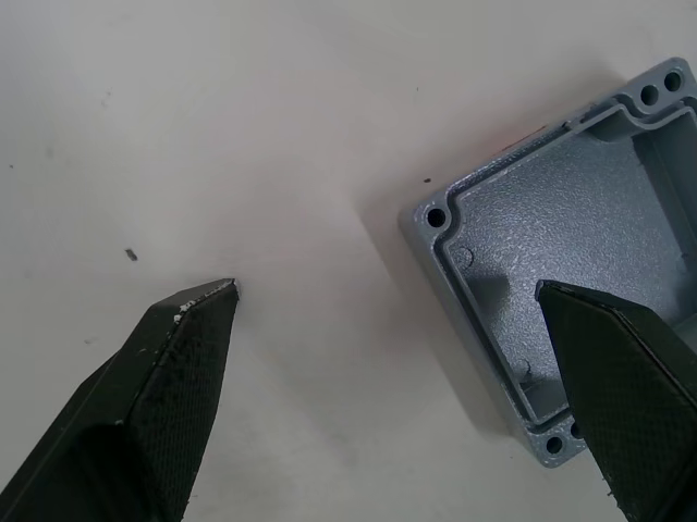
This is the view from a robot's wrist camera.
the spot at x=122, y=235 depth estimate: 0.10 m
measured depth of the spot at x=403, y=431: 0.11 m
range to the spot at x=178, y=73: 0.10 m
distance from camera to the spot at x=439, y=363: 0.11 m
camera-to-spot at x=180, y=420 distance: 0.07 m
depth of the spot at x=169, y=150: 0.10 m
